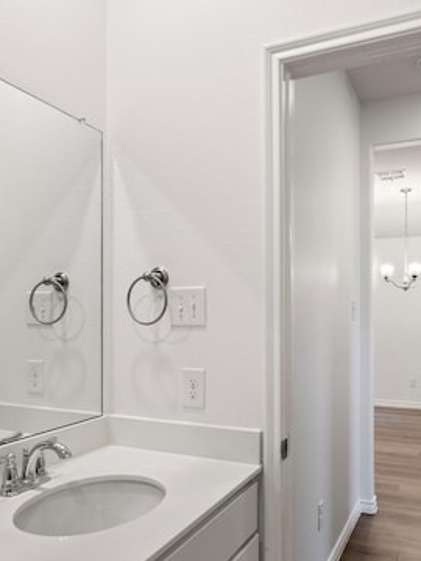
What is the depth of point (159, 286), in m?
1.53
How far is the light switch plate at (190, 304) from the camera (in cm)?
150.4
